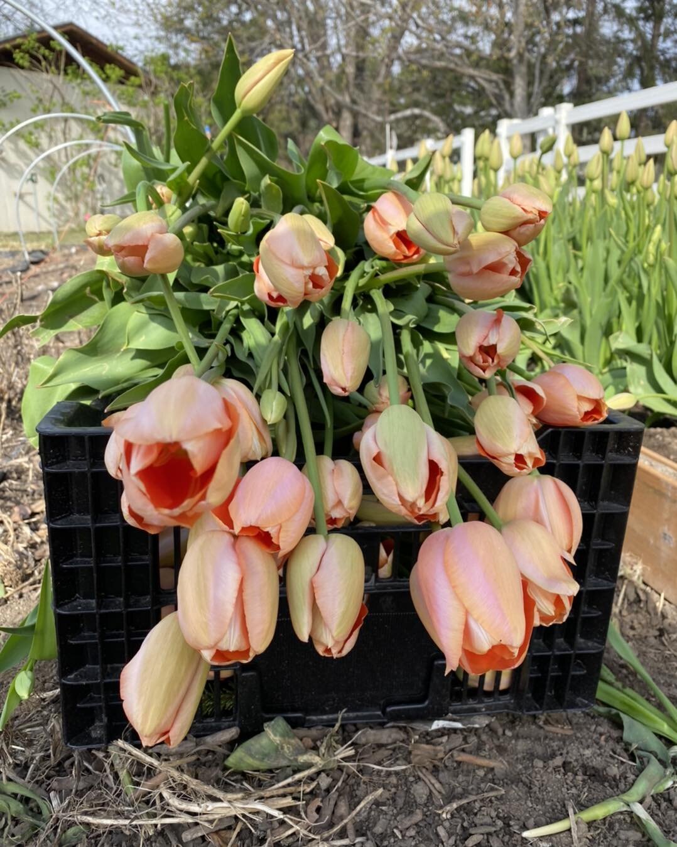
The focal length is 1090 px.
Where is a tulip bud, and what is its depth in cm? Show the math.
Location: (327, 592)
Edges: (324, 538), (331, 657)
Size in the image = √((331 - 324)² + (657 - 538)²) = 119 px
True size ≈ 7.1 cm
Distance from the camera = focal length × true size / size in the image = 1090 × 7.1 / 119 = 65.0 cm
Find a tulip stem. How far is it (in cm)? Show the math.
Location: (305, 434)
Edges: (290, 336), (325, 536)
Size in the image = √((325 - 290)² + (536 - 336)²) = 203 px
True size ≈ 12.7 cm
Distance from the camera = focal length × true size / size in the image = 1090 × 12.7 / 203 = 68.2 cm
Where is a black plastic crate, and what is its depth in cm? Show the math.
Location: (291, 669)
Edges: (54, 606), (609, 597)
Size in the image = √((609 - 54)² + (606 - 597)²) = 555 px
True size ≈ 42.8 cm
Distance from the camera = focal length × true size / size in the image = 1090 × 42.8 / 555 = 84.1 cm
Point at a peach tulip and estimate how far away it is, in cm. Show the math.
Location: (472, 599)
Edges: (446, 528), (499, 670)
Size in the image = √((499 - 446)² + (670 - 528)²) = 152 px
True size ≈ 8.9 cm
Distance from the camera = focal length × true size / size in the image = 1090 × 8.9 / 152 = 63.8 cm
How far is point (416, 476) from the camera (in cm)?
61.7
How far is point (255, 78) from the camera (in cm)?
74.9
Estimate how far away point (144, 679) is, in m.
0.653
